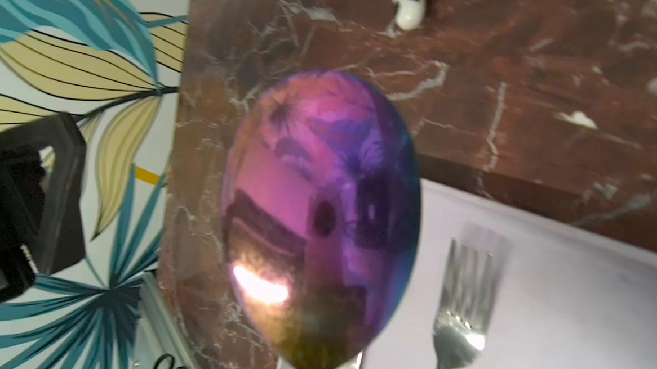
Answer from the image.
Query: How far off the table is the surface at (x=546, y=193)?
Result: 0 mm
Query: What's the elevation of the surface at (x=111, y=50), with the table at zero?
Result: 71 mm
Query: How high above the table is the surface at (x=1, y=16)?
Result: 183 mm
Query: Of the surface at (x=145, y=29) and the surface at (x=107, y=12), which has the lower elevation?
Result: the surface at (x=145, y=29)
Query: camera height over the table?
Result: 158 mm
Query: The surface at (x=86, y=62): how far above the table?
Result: 98 mm
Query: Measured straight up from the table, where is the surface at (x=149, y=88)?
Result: 20 mm
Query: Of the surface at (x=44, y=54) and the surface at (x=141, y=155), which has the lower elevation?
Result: the surface at (x=141, y=155)
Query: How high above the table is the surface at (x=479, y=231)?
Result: 0 mm
